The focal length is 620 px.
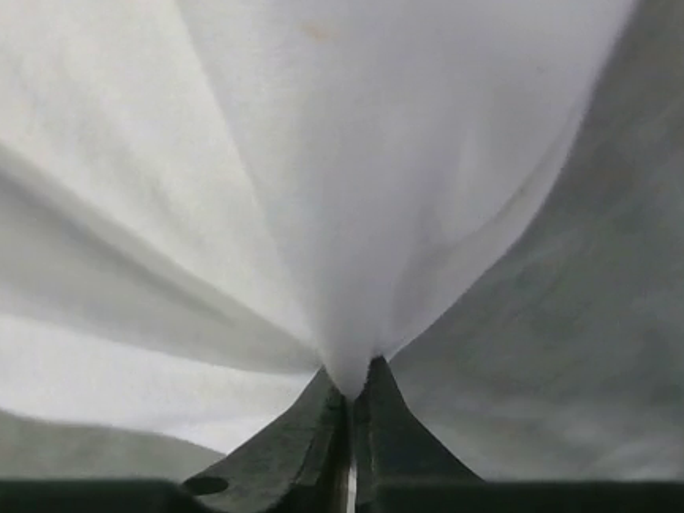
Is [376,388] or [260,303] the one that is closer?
[376,388]

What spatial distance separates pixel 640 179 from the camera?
0.111m

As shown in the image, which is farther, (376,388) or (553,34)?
(376,388)

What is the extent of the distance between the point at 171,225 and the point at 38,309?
0.046 metres

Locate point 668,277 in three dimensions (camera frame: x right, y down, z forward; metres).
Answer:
(0.068, 0.004, 0.125)

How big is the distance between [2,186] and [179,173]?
3.4 centimetres

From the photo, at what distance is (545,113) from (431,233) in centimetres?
3.2

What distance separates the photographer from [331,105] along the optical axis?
10.6 centimetres

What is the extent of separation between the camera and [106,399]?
6.63 inches

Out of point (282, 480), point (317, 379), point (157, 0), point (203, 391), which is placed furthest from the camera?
point (203, 391)

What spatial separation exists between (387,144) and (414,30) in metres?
0.021

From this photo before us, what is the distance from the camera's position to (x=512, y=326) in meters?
0.138

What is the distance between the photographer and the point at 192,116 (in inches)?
4.34

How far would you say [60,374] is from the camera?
162mm

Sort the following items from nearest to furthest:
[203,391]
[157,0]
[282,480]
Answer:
1. [282,480]
2. [157,0]
3. [203,391]

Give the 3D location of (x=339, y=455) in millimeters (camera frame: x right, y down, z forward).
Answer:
(0, 29, 88)

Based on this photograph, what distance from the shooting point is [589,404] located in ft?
0.509

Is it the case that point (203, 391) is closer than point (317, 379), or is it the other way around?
point (317, 379)

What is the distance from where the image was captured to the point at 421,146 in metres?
0.110

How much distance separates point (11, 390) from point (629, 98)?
0.161 m

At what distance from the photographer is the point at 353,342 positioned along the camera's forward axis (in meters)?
0.143

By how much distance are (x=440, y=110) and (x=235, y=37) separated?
3.5 cm

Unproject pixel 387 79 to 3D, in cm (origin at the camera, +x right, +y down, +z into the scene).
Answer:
(0.7, -2.9, 10.3)
